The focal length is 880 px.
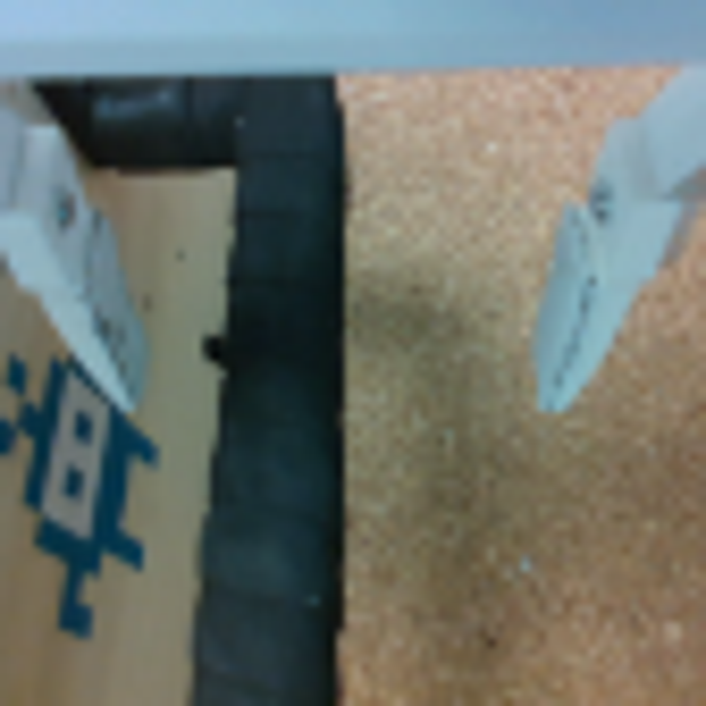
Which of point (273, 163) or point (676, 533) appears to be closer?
point (273, 163)

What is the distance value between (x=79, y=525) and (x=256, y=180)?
10.6 cm

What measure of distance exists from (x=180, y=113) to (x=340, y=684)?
158mm

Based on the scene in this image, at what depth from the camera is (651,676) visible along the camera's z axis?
0.959 ft

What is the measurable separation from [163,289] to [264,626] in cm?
16.1

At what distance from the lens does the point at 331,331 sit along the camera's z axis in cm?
20.6

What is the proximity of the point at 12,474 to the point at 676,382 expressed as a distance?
9.30 inches

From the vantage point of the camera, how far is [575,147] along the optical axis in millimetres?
393

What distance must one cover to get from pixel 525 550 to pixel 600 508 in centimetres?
3.1

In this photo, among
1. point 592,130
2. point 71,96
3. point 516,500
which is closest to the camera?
point 71,96

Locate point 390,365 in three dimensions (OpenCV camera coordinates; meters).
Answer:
(0.012, 0.005, 0.366)

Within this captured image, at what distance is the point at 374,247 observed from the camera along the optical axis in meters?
0.39

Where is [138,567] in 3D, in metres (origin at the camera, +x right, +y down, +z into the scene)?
(-0.068, 0.066, 0.272)

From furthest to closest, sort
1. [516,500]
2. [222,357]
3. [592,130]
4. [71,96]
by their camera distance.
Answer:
[592,130] → [516,500] → [71,96] → [222,357]

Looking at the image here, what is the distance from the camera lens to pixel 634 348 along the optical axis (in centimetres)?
34.5

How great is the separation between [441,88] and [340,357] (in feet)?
0.84

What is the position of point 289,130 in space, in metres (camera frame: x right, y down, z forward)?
(-0.018, -0.058, 0.228)

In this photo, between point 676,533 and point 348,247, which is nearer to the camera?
point 676,533

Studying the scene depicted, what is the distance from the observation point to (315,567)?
17.9cm

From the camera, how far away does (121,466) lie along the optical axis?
0.876 ft

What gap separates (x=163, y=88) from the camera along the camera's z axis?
24.9 cm

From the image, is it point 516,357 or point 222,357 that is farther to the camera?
point 516,357

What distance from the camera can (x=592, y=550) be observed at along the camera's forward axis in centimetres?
31.4
